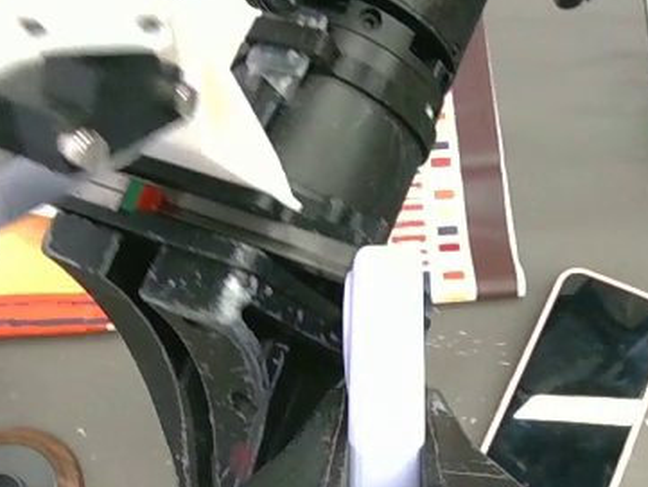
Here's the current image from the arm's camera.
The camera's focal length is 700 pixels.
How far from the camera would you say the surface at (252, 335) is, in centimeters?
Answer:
14.6
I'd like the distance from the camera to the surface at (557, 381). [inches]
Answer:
15.6
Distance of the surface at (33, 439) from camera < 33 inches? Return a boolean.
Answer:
true
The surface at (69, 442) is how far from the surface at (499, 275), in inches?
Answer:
11.3
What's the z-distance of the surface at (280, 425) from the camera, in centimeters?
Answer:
18.6
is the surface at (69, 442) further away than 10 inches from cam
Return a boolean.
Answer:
true
